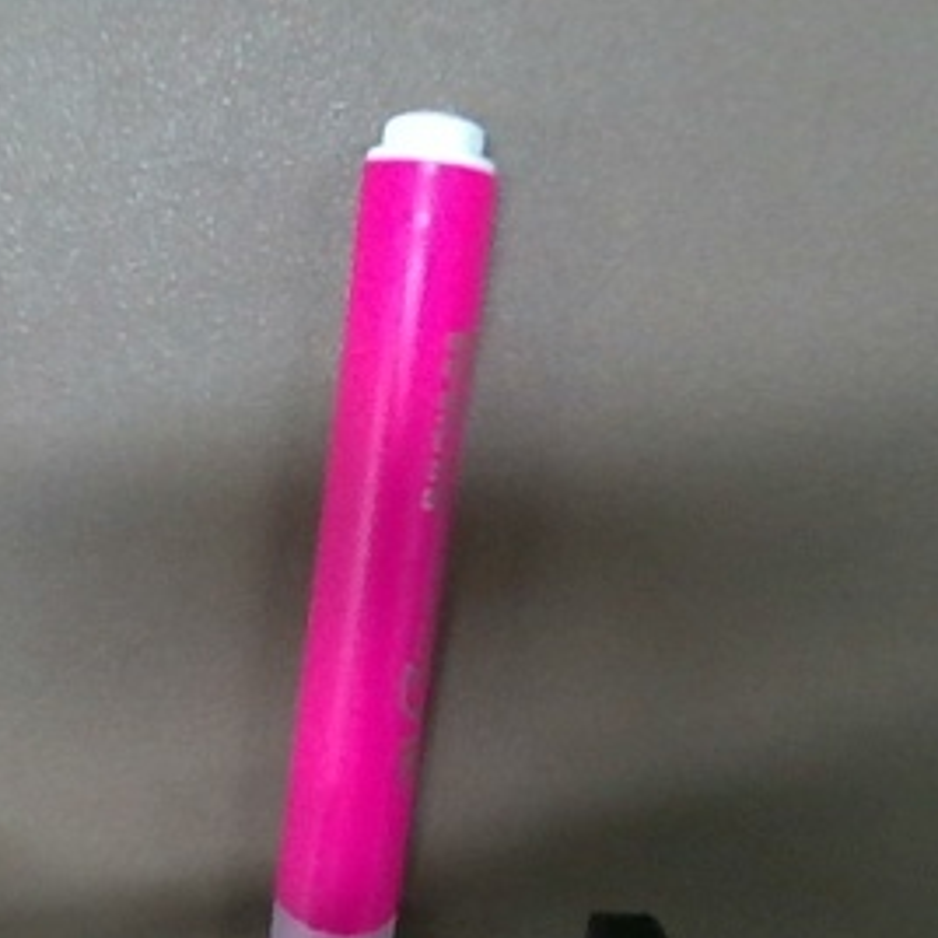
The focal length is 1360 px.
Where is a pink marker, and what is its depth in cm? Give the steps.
Position in the image: (425, 190)
Edge pixels: (307, 652), (429, 667)
Size in pixels = sqrt((429 - 307)**2 + (667 - 652)**2) = 123 px
True size ~ 1.4 cm
Depth = focal length * true size / size in pixels = 1360 * 1.4 / 123 = 15.5 cm
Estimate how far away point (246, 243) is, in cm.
16.3
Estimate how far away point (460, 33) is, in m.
0.159
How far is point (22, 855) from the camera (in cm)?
17.2
